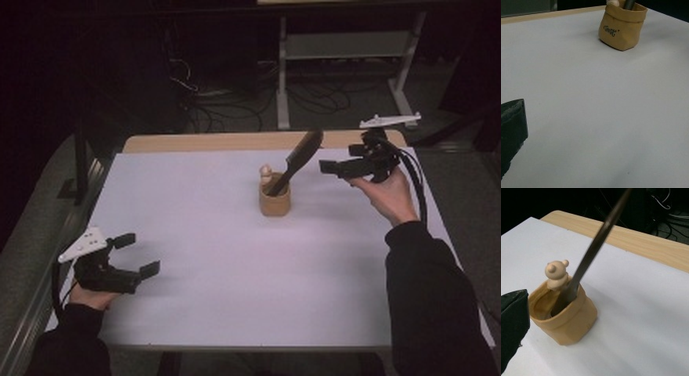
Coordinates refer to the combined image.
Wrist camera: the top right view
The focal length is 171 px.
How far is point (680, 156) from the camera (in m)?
0.181
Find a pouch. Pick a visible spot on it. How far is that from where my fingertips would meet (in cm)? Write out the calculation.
Where the fingertips would meet: at (608, 105), depth ~ 11.4 cm
Pouch: at (623, 26), depth ~ 30.9 cm
Ahead = object depth - fingertip depth = 30.9 - 11.4 = 19.5 cm
Right of the fingertips ~ 4.4 cm
Down from the fingertips ~ -13.1 cm
Straight-line distance = sqrt(ahead**2 + right**2 + down**2) = sqrt(19.5**2 + 4.4**2 + (-13.1)**2) = 23.9 cm
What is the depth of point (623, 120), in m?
0.208
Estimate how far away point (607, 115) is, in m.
0.210
